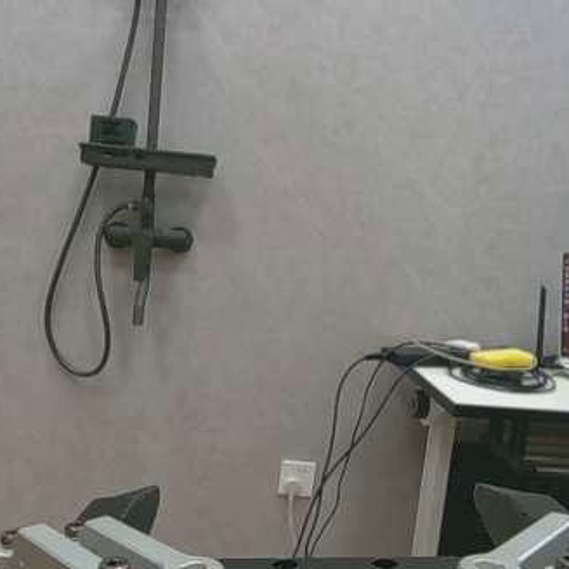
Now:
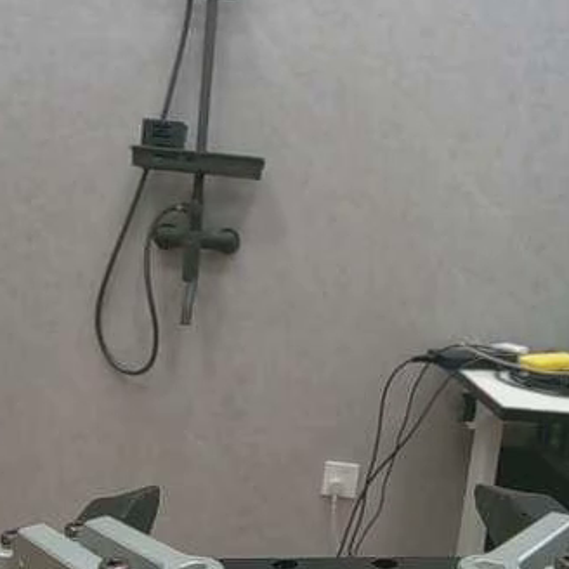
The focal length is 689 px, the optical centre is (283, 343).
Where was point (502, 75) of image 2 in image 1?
[452, 75]
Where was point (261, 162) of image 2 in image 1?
[212, 160]
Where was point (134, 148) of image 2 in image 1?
[83, 145]
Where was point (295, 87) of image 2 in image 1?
[247, 84]
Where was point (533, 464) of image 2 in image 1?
[486, 459]
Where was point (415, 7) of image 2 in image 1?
[366, 6]
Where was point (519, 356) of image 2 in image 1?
[471, 353]
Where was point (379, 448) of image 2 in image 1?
[334, 446]
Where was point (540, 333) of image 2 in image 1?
[491, 330]
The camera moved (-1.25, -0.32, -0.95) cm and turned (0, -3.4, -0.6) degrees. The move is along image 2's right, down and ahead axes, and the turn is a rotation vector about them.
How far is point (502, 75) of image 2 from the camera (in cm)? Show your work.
Same point in image 1: (452, 75)
Lens distortion: small
Without the rotation = (452, 75) rotated by (0, 3.4, 0.6) degrees = (499, 73)
Shift in x = 499 - 502 = -3 px, too small to triangulate
Depth by eye: about 151.8 cm
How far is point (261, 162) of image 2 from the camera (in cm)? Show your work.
Same point in image 1: (212, 160)
Lens distortion: small
Without the rotation = (212, 160) rotated by (0, 3.4, 0.6) degrees = (255, 160)
Shift in x = 255 - 261 = -6 px, too small to triangulate
Depth by eye: about 143.8 cm
